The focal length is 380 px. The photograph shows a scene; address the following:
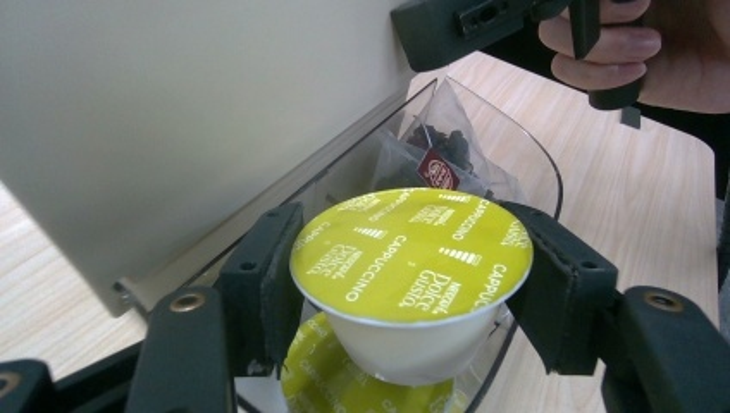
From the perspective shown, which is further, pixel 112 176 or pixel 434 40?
pixel 434 40

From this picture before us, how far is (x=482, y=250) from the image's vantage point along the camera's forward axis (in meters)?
0.077

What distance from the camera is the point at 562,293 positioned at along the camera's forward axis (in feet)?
0.232

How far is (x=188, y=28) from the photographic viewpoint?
0.073 m

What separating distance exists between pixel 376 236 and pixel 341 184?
0.070m

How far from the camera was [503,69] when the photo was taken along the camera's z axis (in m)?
0.453

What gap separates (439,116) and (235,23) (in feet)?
0.390

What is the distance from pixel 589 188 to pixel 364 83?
276 mm

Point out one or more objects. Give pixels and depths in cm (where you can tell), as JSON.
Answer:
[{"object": "coffee capsule", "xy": [412, 250], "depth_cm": 7.8}, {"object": "clear tray", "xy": [517, 147]}]

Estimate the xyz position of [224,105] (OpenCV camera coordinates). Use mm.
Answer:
(-33, -24, 87)

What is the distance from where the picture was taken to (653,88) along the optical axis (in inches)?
7.68

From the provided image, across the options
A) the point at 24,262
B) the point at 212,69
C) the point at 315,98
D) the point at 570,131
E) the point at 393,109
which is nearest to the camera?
the point at 212,69

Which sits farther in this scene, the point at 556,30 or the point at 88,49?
the point at 556,30

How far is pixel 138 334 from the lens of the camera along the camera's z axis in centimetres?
19.8

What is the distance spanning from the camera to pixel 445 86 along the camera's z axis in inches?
7.05

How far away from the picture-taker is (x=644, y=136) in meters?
0.394

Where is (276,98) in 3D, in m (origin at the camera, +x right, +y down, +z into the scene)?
(-0.024, -0.029, 0.100)

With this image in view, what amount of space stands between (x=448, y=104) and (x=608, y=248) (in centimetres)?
19.4
